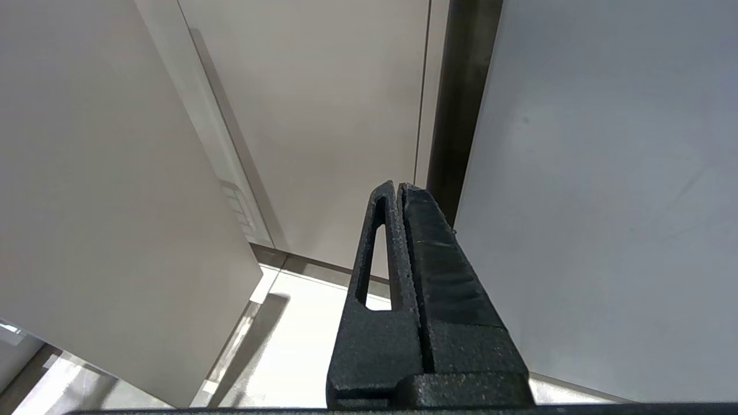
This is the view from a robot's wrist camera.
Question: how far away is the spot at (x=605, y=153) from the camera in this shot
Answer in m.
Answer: I'd say 0.381 metres.

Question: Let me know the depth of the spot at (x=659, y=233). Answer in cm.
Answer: Roughly 41.7 centimetres from the viewpoint.

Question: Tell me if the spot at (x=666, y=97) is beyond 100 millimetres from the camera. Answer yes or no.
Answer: Yes.

